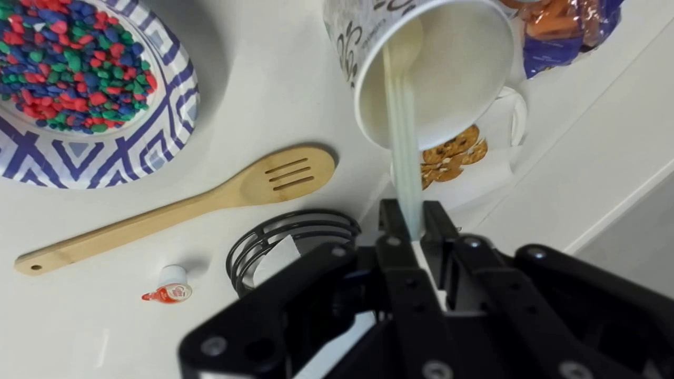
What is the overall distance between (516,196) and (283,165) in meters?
0.333

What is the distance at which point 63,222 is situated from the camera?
0.330 meters

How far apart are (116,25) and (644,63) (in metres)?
0.481

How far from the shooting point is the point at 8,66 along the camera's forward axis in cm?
23.1

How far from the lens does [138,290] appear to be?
16.79 inches

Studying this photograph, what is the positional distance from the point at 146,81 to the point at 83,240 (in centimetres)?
17.2

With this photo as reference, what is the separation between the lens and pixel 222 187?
1.146 ft

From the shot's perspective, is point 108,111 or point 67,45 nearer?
point 67,45

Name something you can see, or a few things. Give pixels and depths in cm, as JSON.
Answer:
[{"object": "bench", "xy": [63, 310], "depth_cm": 41.4}, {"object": "patterned cup", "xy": [458, 73], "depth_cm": 22.8}, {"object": "pale spoon", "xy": [405, 121], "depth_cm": 17.8}, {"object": "red-lidded tub", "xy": [173, 285], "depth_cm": 39.3}]

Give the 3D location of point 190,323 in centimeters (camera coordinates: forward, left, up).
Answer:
(51.0, 19.6, -17.5)

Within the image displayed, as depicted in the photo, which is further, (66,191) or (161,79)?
(66,191)

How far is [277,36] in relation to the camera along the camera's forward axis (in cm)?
26.9

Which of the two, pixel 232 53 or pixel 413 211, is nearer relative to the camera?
pixel 413 211

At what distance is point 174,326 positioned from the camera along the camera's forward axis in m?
0.502

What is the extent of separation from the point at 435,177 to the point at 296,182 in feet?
0.485

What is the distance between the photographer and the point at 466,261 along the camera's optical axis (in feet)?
0.398

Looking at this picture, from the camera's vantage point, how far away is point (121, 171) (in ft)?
0.891

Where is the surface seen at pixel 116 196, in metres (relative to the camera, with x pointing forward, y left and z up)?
(0.326, 0.189, -0.004)
